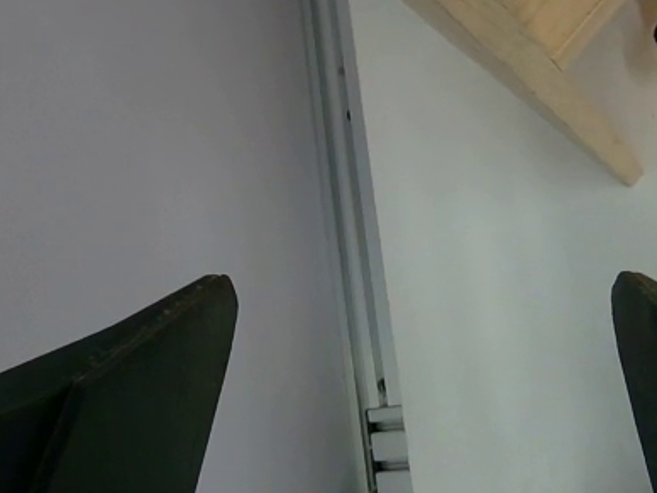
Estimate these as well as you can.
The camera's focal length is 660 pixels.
Operator: Report the depth value at point [17, 331].
Robot: About 37.6 centimeters.
Operator: If you measured straight from point [314, 83] to point [490, 392] with a ruler, what would you get?
Robot: Around 32.9 centimeters, point to point.
Operator: Let me know the depth of point [314, 83].
Robot: I'd say 62.5 centimeters.
Operator: Where along the depth axis is point [490, 392], counting from the camera?
Robot: That's 46.4 centimeters.
Operator: Give me the range from the camera to point [226, 78].
Robot: It's about 54.4 centimeters away.
Operator: How far is point [412, 454] from point [226, 78]?
Robot: Straight line: 32.8 centimeters.
Operator: Please report the distance between the lens and point [535, 72].
Robot: Roughly 24.0 centimeters.
